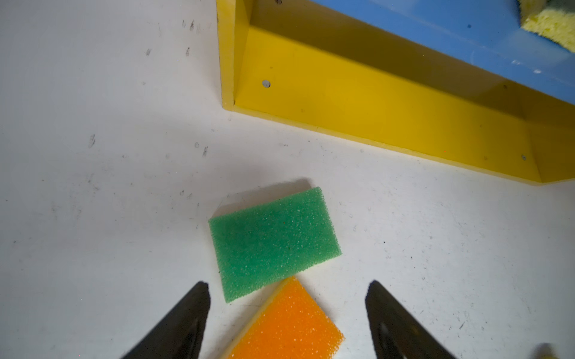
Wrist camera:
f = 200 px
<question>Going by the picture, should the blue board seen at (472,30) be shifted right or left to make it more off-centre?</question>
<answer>Right.</answer>
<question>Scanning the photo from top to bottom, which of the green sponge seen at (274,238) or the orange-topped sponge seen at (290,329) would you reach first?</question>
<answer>The green sponge.</answer>
